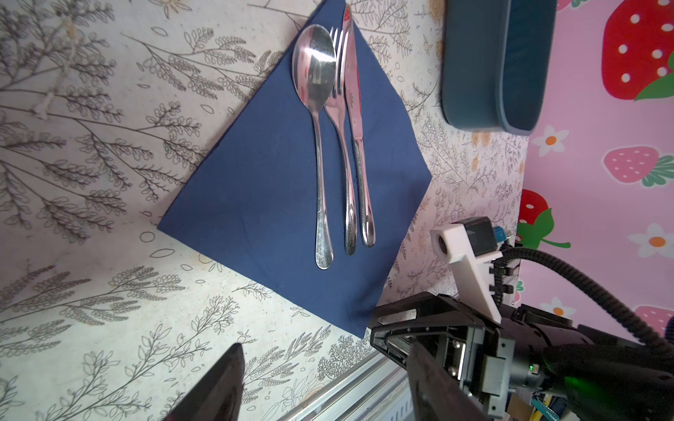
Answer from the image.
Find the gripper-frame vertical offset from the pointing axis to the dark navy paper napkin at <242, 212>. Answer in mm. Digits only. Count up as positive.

+23

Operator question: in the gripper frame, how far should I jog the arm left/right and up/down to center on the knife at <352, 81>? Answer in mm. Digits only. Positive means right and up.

(+23, +97)

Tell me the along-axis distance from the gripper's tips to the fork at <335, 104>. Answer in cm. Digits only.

14.5

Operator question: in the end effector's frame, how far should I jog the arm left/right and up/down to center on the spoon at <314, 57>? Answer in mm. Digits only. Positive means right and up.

(-6, +109)

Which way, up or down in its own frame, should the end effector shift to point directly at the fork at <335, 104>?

up

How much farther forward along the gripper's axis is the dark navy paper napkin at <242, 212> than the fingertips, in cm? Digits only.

8.0

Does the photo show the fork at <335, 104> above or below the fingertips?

above

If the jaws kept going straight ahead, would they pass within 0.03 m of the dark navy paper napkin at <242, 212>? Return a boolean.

false

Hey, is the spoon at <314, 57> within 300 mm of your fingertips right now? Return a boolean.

true

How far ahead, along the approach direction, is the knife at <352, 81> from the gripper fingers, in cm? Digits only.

15.9

